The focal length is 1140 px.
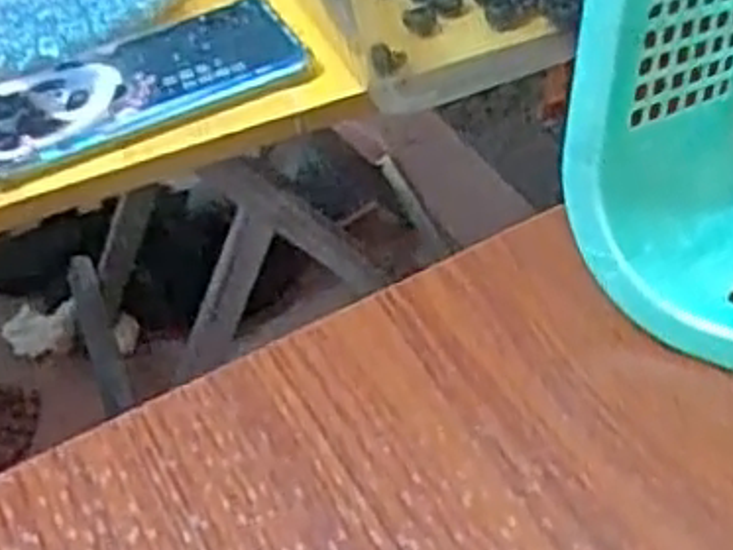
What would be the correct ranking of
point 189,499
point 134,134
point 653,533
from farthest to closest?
point 134,134 > point 189,499 > point 653,533

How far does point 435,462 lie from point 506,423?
0.027 metres

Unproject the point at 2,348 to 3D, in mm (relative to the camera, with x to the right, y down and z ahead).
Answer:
(-371, 75, 1247)

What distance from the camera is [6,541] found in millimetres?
386

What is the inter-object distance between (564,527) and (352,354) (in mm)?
106

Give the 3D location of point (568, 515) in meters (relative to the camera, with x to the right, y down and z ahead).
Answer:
(0.064, 0.076, 0.356)

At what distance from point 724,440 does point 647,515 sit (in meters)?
0.038

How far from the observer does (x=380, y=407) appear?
0.398 meters

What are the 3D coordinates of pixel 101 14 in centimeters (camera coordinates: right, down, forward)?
(-14.5, -14.4, 65.2)

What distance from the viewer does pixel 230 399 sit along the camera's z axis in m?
0.413

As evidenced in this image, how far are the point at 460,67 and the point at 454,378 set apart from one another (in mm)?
245

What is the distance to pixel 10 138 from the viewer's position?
0.590 m

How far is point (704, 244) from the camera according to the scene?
414 millimetres

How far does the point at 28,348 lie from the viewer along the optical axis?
1.252 m

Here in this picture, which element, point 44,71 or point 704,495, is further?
point 44,71

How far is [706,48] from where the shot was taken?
415 millimetres

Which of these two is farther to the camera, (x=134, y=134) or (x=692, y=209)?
(x=134, y=134)

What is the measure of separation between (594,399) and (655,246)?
62mm

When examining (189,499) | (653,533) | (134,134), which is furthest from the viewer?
(134,134)

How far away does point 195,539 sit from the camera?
0.376 meters

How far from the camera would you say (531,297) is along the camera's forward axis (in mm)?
426

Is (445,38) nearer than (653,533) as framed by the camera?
No

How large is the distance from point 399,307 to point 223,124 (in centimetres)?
19.8
